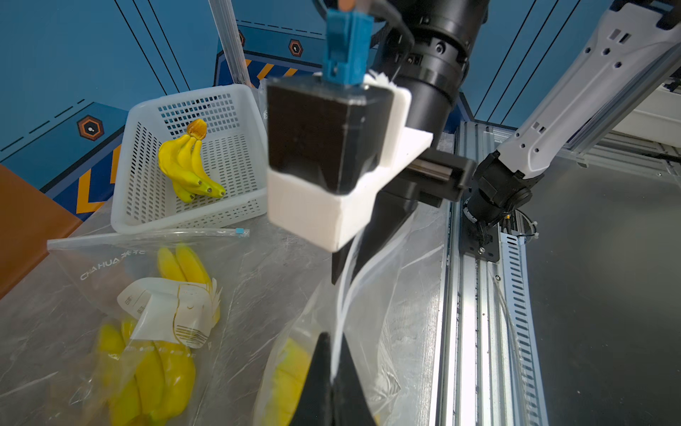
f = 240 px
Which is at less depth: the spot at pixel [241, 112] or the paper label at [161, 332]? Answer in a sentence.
Comparing the spot at pixel [241, 112] and the paper label at [161, 332], the smaller distance from the camera belongs to the paper label at [161, 332].
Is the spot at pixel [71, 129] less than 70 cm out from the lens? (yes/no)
yes
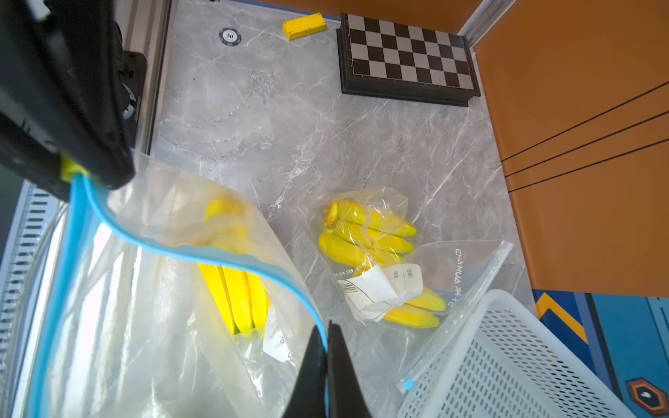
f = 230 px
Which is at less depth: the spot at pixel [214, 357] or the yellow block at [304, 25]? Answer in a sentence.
Comparing the spot at pixel [214, 357] and the yellow block at [304, 25], the smaller distance from the camera belongs to the spot at pixel [214, 357].
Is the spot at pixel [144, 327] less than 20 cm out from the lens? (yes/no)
no
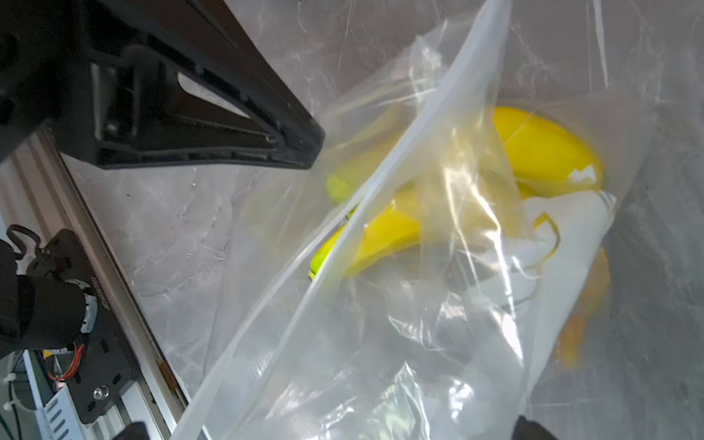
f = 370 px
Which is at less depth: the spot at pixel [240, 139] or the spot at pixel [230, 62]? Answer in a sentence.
Comparing the spot at pixel [240, 139] and the spot at pixel [230, 62], the smaller distance from the camera belongs to the spot at pixel [230, 62].
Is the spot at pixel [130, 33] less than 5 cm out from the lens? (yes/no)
no
